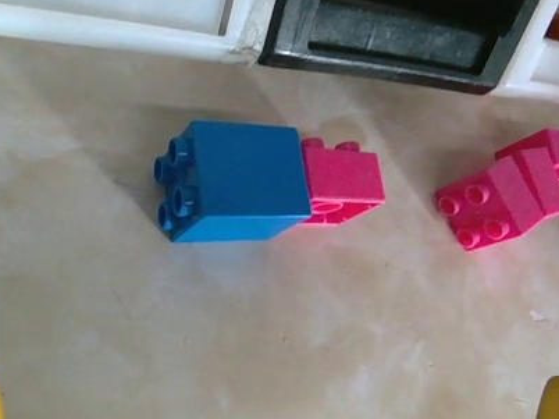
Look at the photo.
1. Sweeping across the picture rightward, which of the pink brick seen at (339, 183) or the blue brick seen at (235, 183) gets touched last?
the pink brick
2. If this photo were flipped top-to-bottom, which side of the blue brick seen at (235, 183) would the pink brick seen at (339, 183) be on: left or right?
right
